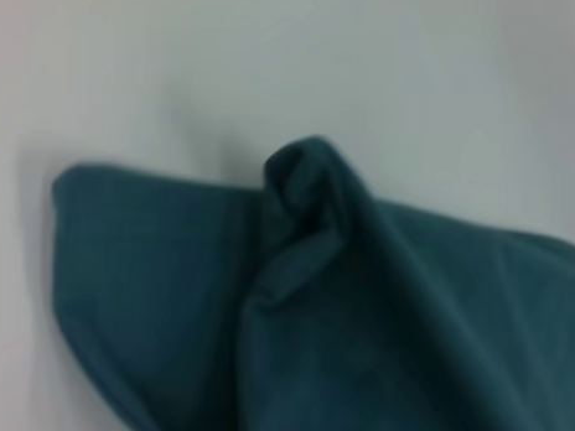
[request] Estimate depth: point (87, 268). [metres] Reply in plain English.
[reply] The range from the camera to point (87, 268) is 0.215 m.
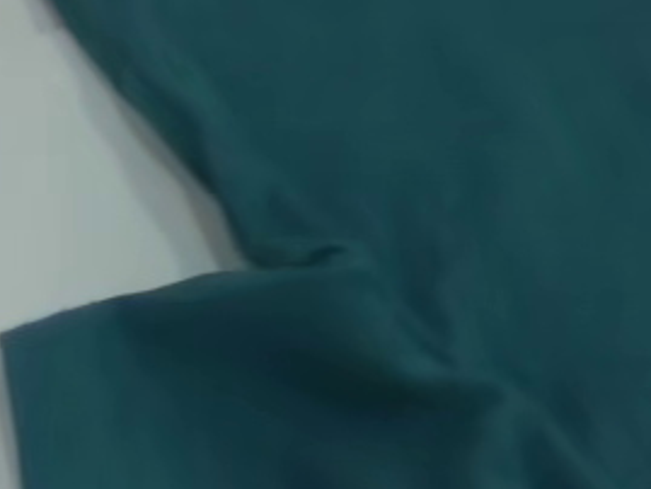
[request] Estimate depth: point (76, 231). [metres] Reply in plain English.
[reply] The range from the camera to point (76, 231) is 0.309 m.
